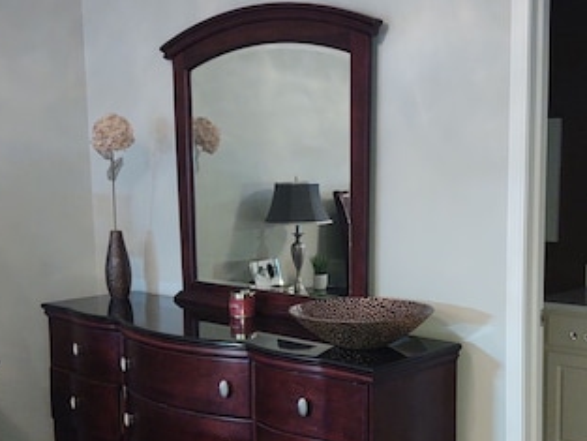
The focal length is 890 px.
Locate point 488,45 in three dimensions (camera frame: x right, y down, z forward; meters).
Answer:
(0.62, -0.55, 2.85)

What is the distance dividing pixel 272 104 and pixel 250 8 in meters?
0.37

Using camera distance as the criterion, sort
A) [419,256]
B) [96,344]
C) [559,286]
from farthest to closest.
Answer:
[559,286] > [96,344] > [419,256]

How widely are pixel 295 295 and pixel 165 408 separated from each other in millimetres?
629

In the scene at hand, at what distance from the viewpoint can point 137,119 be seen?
163 inches

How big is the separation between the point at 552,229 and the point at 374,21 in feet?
5.98

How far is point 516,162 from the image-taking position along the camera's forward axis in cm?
278

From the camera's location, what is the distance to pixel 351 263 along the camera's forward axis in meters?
3.19

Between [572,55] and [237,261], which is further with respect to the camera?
[572,55]

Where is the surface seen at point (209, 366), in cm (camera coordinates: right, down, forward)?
(-29, 50, 304)

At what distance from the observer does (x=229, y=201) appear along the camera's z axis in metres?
3.65

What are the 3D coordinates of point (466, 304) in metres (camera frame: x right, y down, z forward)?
(0.58, 0.28, 2.95)

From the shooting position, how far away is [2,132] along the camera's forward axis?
406 cm

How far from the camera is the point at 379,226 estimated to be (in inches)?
125

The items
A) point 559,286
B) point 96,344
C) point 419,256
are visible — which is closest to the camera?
point 419,256

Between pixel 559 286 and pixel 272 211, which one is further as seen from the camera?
pixel 559 286

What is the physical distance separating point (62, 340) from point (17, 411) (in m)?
0.57

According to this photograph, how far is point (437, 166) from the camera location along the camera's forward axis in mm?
2993

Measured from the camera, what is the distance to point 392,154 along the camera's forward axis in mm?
3110

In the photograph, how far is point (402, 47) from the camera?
10.1 ft

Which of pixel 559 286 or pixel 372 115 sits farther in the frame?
pixel 559 286

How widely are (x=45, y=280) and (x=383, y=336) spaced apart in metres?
2.02

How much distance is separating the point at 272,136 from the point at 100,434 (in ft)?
4.61
